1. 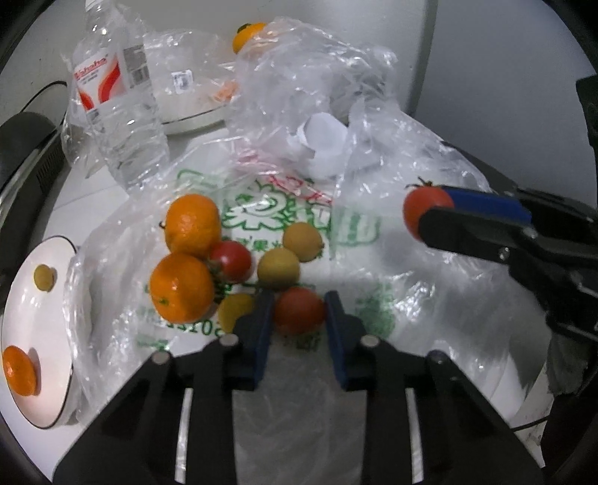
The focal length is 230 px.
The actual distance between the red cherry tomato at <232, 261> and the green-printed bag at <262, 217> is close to 5.8 centimetres.
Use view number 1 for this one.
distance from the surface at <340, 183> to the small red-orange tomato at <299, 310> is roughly 9.3 centimetres
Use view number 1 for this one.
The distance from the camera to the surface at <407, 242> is 15.5 centimetres.
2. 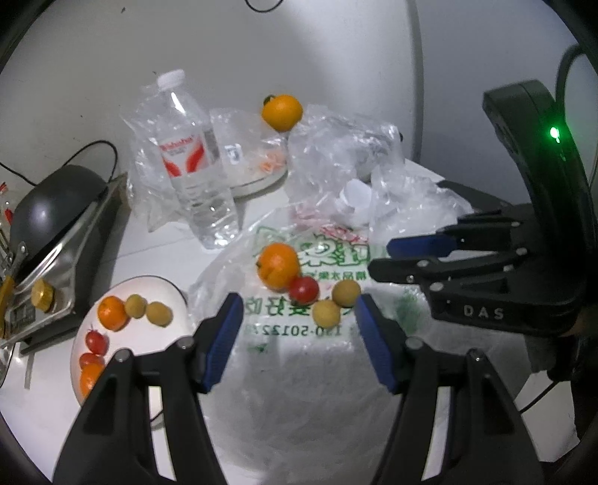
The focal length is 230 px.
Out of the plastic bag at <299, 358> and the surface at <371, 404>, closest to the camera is the surface at <371, 404>.
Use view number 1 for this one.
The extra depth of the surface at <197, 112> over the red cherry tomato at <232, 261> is 10.3 centimetres.
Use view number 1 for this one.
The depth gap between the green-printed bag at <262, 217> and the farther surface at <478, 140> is 15.0 centimetres.
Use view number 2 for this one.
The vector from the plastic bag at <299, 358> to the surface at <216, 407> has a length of 8.2 centimetres.
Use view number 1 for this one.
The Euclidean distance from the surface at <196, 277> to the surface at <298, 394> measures 8.4 centimetres.
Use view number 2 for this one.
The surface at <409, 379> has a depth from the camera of 5.9 centimetres.
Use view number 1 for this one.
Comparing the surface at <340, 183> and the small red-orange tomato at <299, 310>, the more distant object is the surface at <340, 183>.
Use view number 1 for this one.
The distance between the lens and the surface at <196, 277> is 11.2 centimetres.
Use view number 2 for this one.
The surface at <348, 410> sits 13.1 centimetres from the camera.
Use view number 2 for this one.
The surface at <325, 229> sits 25.6 centimetres from the camera.
